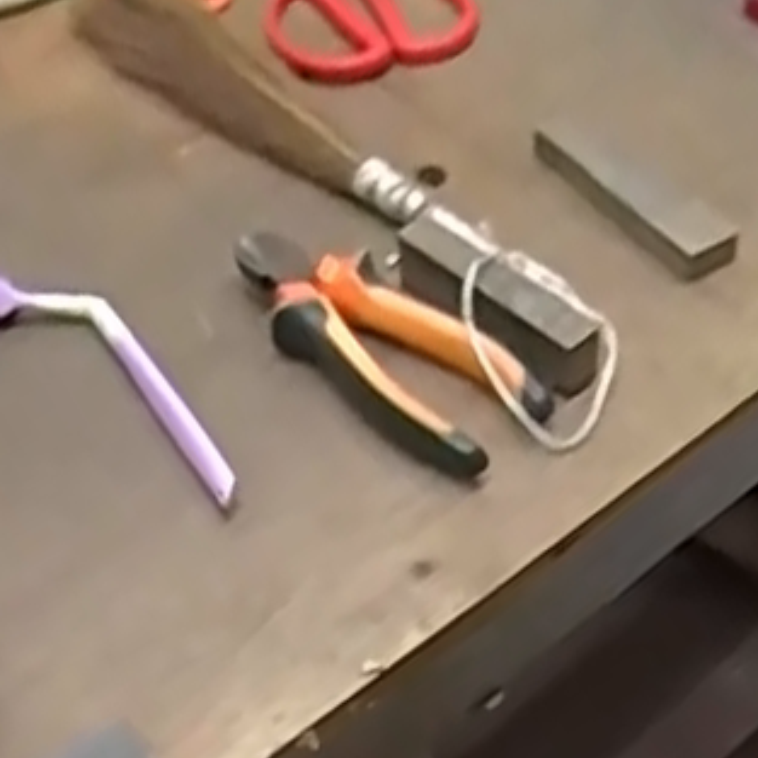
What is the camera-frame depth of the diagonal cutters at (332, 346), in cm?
57.4
